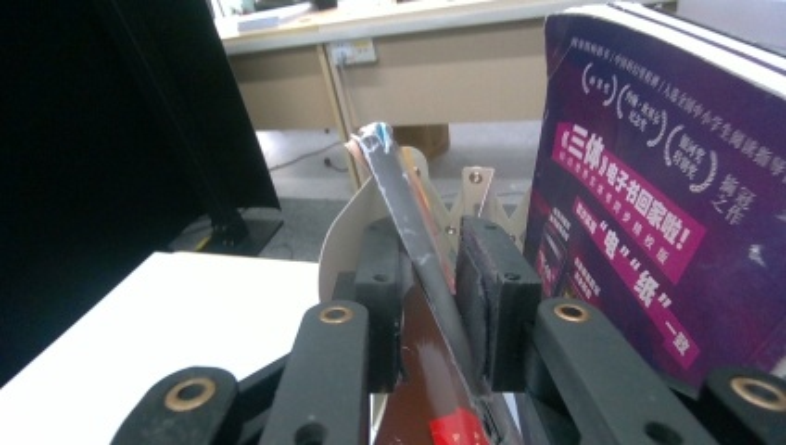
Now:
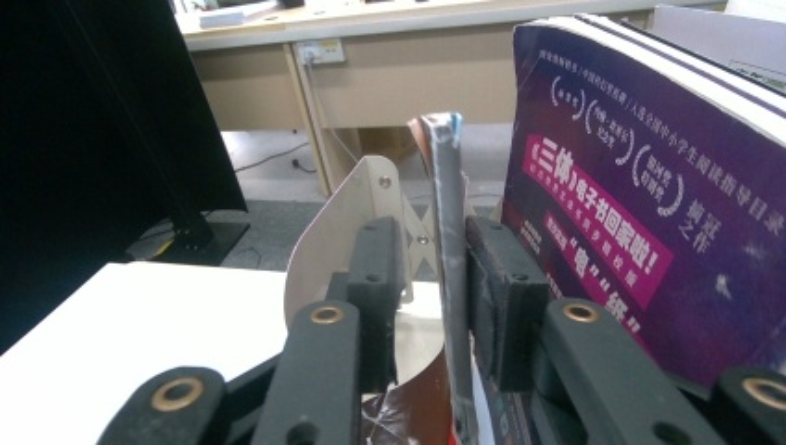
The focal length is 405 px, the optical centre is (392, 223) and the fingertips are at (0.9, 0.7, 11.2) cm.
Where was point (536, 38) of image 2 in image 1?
[568, 26]
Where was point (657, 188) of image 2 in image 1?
[689, 166]
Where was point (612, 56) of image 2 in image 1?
[645, 41]
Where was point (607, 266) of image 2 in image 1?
[637, 245]
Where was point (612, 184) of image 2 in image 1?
[643, 166]
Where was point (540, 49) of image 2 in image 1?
[571, 37]
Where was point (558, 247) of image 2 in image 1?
[588, 231]
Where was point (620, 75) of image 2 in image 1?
[652, 58]
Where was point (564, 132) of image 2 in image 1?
[595, 119]
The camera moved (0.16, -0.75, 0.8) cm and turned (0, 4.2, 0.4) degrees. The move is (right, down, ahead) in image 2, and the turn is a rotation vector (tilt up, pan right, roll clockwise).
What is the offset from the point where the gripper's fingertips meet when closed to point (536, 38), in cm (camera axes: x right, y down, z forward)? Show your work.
In image 1: (568, 26)
Lens distortion: small
Without the rotation = (568, 26) rotated by (0, -4.2, -0.4) degrees = (532, 30)
Parallax in y = 30 − 38 = -8 px, too small to triangulate
Estimated depth ≈ 19.5 cm
Right of the camera = (x − centre x) × depth ÷ focal length = (536 − 392) × 19.5 ÷ 405 = 6.9 cm
Down from the camera = (y − centre y) × depth ÷ focal length = (38 − 223) × 19.5 ÷ 405 = -8.9 cm
From the fingertips = (right, down, depth) − fingertips = (6.9, -8.9, 19.5) − (0.9, 0.7, 11.2) = (6.0, -9.6, 8.3) cm
Is that point where the fingertips would close? no
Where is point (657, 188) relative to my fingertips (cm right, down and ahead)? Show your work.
In image 1: (689, 166)
Lens distortion: small
Without the rotation = (689, 166) rotated by (0, -4.2, -0.4) degrees = (645, 167)
Parallax in y = 167 − 188 = -21 px
Pixels from centre = 167 − 223 = -56 px
Depth = (focal length × move down − pixels from centre × move ahead) ÷ parallax = (405 × (-0.75) − (-56) × 0.8) ÷ (-21) = (-303.75 − (-44.8)) ÷ (-21) = -258.95 ÷ (-21) = 12.3 cm
Right of the camera = (x − centre x) × depth ÷ focal length = (657 − 392) × 12.3 ÷ 405 = 8.0 cm
Down from the camera = (y − centre y) × depth ÷ focal length = (188 − 223) × 12.3 ÷ 405 = -1.1 cm
From the fingertips = (right, down, depth) − fingertips = (8.0, -1.1, 12.3) − (0.9, 0.7, 11.2) = (7.1, -1.8, 1.1) cm
Is that point where the fingertips would close? no
